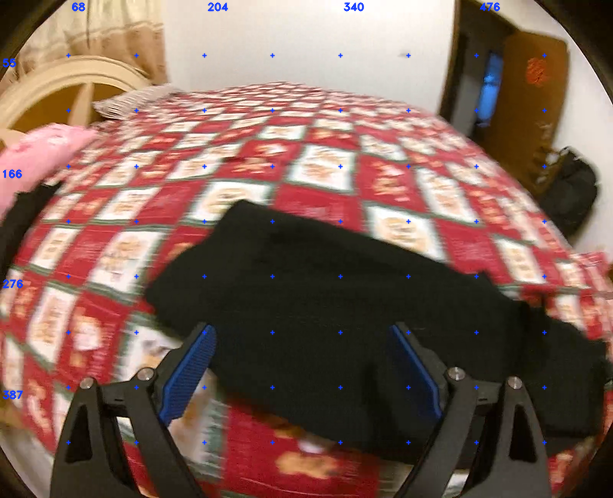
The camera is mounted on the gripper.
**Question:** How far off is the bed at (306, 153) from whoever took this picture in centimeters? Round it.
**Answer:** Its depth is about 34 cm.

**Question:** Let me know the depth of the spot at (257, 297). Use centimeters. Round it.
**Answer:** Its depth is about 14 cm.

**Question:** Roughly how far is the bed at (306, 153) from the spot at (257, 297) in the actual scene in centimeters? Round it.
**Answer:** The distance is about 28 cm.

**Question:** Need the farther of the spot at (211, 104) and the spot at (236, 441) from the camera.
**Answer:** The spot at (211, 104) is further away.

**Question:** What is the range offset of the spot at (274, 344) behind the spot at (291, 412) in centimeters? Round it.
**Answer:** Estimated 2 cm.

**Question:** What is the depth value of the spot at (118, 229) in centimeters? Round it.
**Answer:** Its depth is about 22 cm.

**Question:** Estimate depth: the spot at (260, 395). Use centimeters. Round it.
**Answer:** That's 11 cm.

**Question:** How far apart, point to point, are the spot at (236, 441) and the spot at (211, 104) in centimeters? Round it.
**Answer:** ~96 cm

